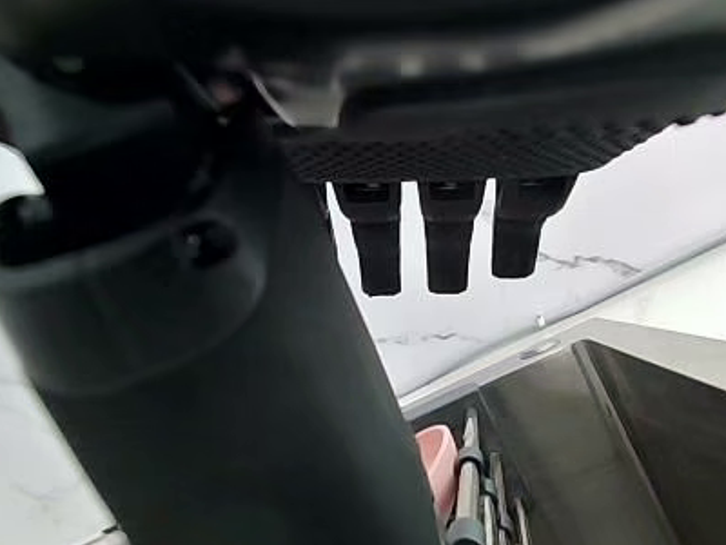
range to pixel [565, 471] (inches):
12.1
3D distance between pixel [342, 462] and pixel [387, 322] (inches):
17.5
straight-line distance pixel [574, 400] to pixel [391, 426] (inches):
11.0
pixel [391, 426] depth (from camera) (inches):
2.5
